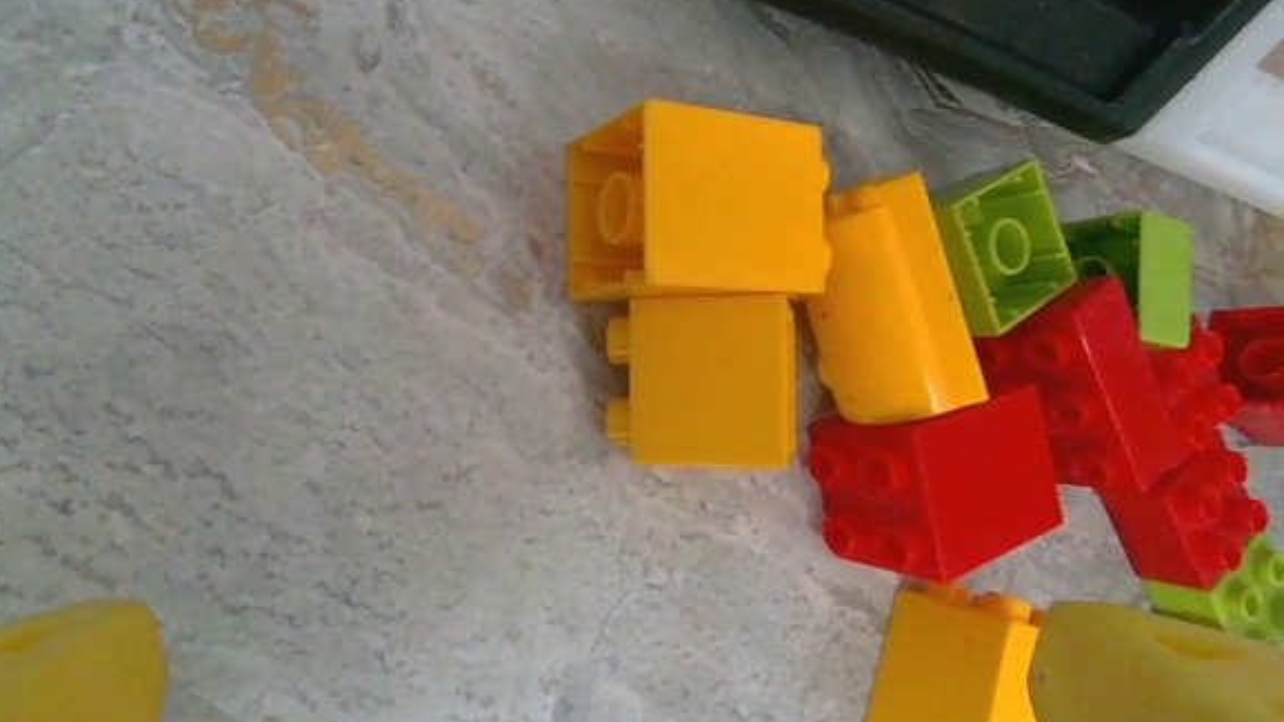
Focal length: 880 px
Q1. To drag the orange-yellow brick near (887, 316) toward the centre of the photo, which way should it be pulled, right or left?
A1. Left

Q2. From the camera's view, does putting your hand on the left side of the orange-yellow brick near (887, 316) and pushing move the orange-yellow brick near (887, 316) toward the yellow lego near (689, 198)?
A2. No

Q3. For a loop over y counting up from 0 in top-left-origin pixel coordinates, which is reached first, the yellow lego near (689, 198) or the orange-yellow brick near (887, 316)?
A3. The yellow lego

